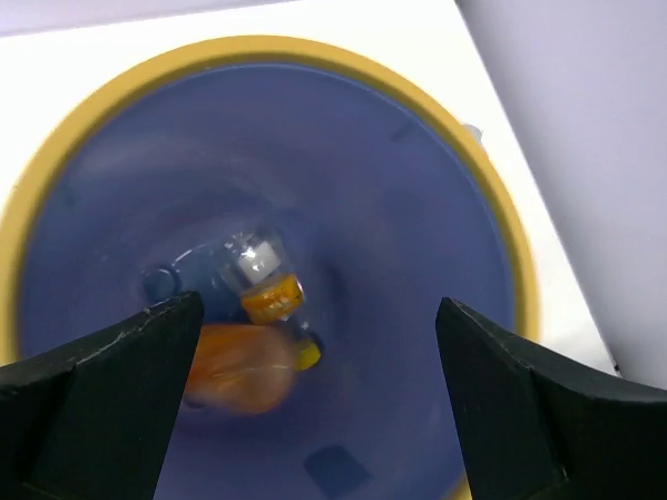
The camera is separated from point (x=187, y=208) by 32.0cm.
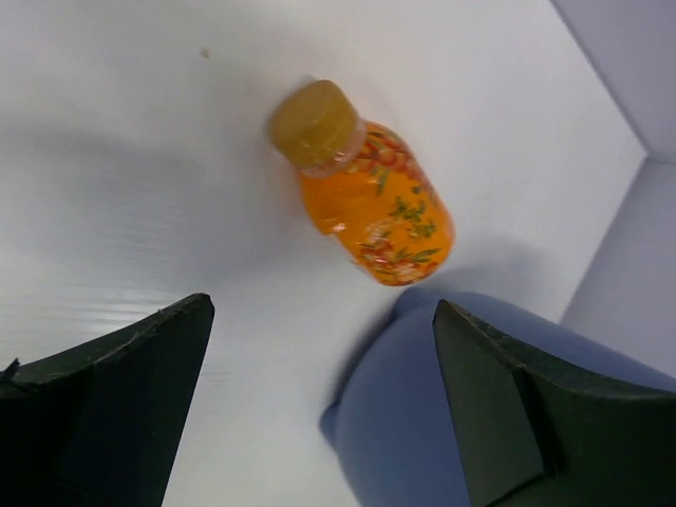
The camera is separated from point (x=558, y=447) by 6.5cm.
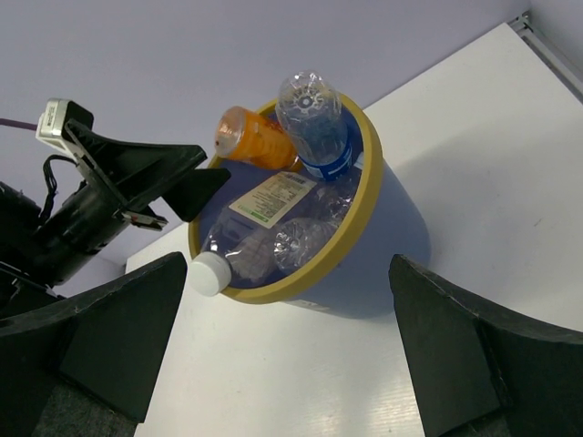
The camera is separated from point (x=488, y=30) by 60.8cm.
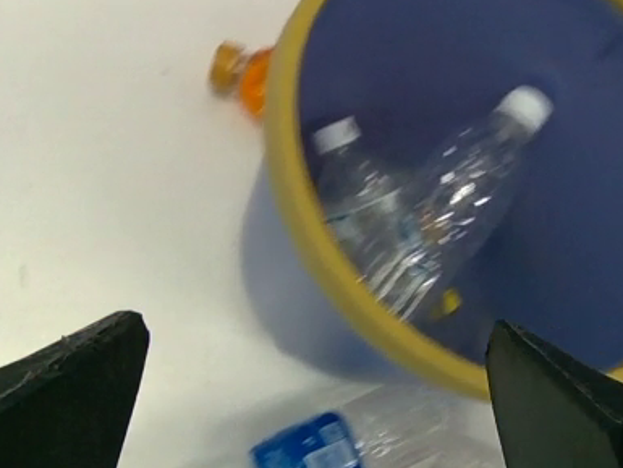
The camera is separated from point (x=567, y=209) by 41.4cm.
